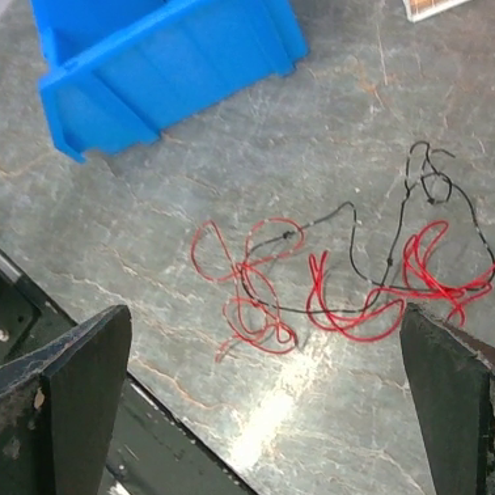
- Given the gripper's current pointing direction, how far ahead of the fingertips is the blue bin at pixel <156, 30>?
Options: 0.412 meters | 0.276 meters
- 0.276 meters
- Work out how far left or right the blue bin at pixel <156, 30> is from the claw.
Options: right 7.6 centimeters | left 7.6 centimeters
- left 7.6 centimeters
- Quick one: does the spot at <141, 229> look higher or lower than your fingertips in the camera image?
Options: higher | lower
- higher
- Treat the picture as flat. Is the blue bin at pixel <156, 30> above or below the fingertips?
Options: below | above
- above
